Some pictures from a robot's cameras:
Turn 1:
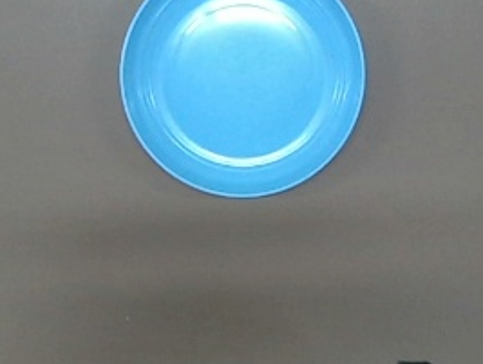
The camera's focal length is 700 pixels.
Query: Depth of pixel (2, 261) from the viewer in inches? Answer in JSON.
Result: {"value_in": 24.1}
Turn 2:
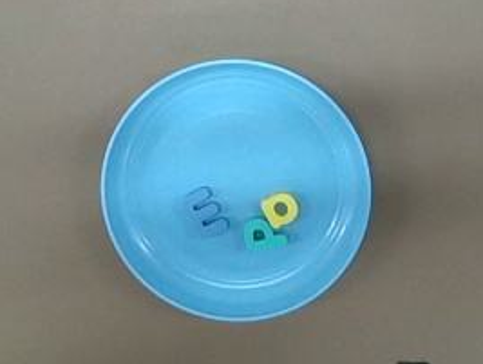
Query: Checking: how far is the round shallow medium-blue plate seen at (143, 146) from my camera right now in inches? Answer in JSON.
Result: {"value_in": 20.6}
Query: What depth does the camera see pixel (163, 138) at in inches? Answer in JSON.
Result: {"value_in": 20.6}
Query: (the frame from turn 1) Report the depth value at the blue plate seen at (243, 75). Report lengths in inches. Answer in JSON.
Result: {"value_in": 22.7}
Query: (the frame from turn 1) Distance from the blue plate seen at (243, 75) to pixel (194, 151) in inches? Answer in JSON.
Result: {"value_in": 2.9}
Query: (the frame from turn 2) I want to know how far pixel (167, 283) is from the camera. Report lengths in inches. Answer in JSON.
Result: {"value_in": 21.2}
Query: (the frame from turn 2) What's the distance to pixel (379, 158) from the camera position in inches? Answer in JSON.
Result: {"value_in": 20.8}
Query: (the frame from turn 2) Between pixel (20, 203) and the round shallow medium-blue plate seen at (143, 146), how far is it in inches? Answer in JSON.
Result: {"value_in": 4.4}
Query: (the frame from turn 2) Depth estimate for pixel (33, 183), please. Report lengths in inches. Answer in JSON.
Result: {"value_in": 21.4}
